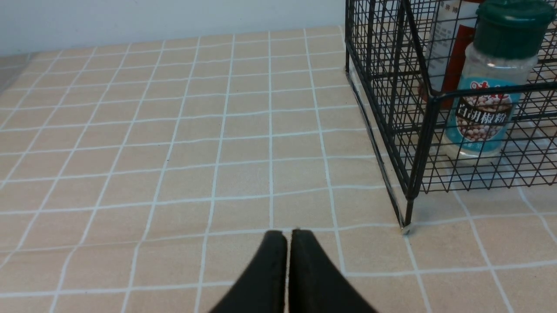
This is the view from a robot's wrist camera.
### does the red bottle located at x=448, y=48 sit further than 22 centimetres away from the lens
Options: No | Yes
Yes

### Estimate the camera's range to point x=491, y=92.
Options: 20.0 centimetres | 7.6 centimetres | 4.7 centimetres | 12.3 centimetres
20.0 centimetres

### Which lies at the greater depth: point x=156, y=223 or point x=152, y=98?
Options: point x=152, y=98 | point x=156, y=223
point x=152, y=98

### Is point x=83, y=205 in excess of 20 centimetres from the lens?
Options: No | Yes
Yes

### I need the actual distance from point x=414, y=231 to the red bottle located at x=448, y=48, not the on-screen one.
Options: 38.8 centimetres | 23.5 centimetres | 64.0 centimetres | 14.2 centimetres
14.2 centimetres

